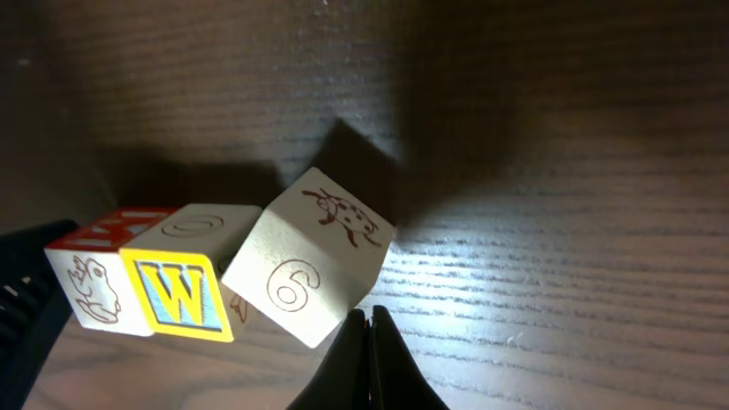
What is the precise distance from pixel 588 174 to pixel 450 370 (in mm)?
78

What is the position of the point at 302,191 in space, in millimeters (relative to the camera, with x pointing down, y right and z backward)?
(-3, -15, -97)

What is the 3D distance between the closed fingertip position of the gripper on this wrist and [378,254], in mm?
22

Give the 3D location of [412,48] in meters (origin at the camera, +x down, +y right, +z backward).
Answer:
(-0.037, 0.012, -0.088)

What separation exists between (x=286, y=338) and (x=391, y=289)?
0.163ft

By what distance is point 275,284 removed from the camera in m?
0.091

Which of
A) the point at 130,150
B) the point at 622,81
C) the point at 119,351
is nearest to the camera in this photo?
the point at 622,81

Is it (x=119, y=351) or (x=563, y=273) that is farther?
(x=119, y=351)

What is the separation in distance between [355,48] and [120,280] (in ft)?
0.300

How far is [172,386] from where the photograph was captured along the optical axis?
17.4 cm

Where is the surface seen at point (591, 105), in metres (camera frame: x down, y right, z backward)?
(-0.022, 0.053, -0.084)

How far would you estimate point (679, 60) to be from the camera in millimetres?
76

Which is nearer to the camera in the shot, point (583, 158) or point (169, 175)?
point (583, 158)

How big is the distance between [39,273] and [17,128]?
56 millimetres

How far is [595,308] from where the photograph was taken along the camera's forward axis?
4.08 inches

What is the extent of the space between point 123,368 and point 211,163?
13.1 centimetres

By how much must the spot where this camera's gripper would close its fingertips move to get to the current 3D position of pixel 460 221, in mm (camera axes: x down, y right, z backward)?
(-30, 28, -8)

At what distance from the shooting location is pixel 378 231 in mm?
103

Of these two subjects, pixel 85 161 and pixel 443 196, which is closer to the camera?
pixel 443 196

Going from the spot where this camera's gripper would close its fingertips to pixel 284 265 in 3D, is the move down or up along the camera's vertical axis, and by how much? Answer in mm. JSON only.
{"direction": "up", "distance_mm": 20}

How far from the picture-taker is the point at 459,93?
3.53 inches

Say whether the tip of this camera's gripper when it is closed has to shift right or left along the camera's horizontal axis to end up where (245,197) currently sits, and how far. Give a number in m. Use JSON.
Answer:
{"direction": "left", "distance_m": 0.037}

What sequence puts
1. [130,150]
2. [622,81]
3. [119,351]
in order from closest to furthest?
[622,81]
[130,150]
[119,351]

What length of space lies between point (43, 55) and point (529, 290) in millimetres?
165

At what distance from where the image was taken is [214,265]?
95 mm

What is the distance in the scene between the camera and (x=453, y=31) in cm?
8.4

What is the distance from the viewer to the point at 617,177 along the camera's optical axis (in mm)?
88
